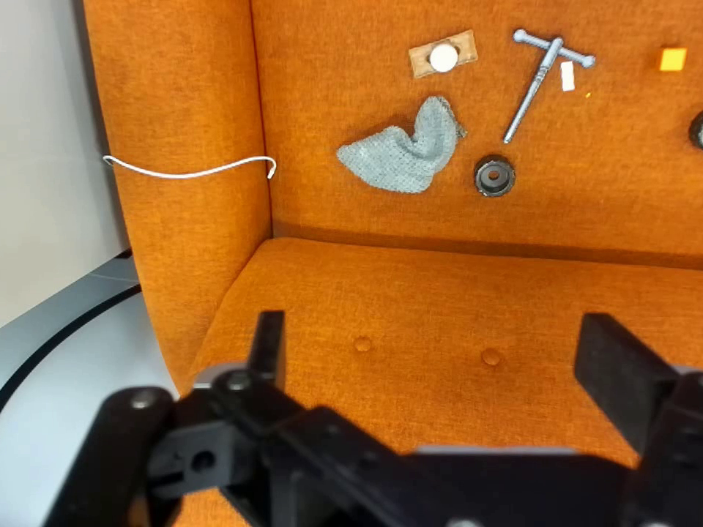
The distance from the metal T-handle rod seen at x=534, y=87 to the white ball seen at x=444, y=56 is 13.7 cm.
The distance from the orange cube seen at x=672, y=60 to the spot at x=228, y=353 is 71.2 cm.
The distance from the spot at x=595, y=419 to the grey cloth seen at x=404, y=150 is 44.1 cm.
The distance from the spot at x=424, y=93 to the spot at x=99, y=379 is 83.4 cm.
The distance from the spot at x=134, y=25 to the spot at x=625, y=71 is 67.0 cm.
